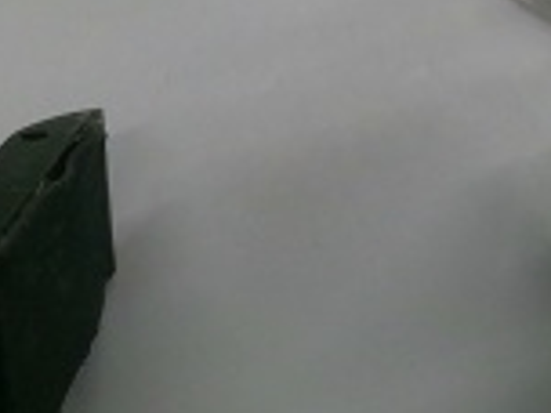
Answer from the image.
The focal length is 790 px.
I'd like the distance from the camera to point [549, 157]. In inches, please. 4.5 in.
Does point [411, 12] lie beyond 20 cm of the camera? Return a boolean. false
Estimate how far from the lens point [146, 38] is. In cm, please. Roughly 12.3 cm from the viewpoint.
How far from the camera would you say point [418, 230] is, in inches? Roughly 4.3 in.
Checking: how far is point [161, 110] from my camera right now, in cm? Somewhere near 11.8 cm.
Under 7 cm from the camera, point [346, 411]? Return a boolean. false
